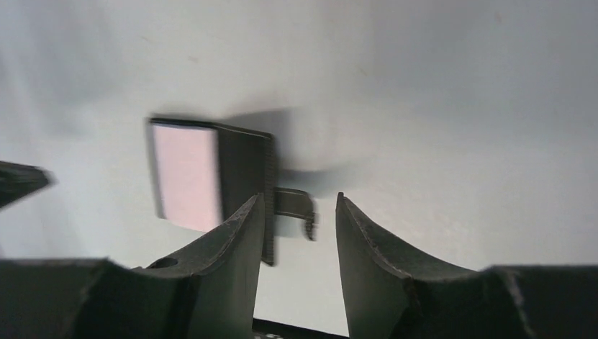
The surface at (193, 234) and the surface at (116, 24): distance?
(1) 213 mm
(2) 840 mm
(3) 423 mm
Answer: 1
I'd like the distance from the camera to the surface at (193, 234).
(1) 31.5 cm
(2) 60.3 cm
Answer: 1
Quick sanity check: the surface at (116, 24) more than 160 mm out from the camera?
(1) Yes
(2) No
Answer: 1
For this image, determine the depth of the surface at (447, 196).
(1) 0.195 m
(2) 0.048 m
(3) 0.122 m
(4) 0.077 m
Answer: 1
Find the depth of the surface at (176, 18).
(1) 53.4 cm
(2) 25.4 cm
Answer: 2
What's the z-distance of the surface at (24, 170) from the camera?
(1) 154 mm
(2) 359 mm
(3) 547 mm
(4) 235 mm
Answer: 4
